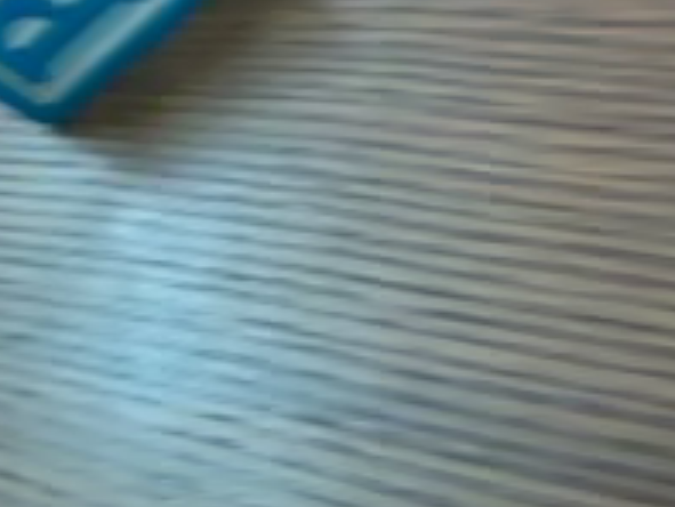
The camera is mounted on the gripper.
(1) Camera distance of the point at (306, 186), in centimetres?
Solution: 12.7
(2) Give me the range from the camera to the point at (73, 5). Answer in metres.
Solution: 0.131
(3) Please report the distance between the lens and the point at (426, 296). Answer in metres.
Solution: 0.118
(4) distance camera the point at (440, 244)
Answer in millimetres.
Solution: 119
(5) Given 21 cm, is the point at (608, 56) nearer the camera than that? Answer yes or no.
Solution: Yes
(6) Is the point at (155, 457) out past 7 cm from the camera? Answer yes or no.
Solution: Yes
